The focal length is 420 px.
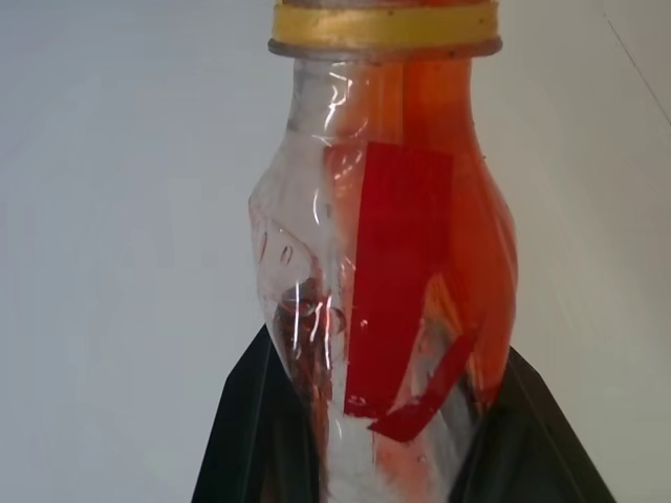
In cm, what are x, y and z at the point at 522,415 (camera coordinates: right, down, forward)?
(3.1, 2.7, 6.7)

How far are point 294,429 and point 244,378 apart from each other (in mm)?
12

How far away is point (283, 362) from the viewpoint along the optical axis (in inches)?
2.59

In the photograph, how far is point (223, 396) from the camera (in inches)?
2.70

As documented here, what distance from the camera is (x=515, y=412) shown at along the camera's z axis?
2.66 inches

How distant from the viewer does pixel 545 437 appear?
0.211 ft

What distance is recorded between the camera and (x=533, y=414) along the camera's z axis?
0.215 ft

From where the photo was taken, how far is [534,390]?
69mm

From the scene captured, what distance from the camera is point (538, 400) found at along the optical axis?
68 mm

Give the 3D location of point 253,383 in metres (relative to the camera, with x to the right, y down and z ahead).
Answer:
(-0.013, 0.021, 0.067)

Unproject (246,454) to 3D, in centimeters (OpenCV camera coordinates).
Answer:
(-1.3, 2.9, 6.0)

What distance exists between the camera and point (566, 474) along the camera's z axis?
6.0 centimetres

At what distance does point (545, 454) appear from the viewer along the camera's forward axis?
64mm
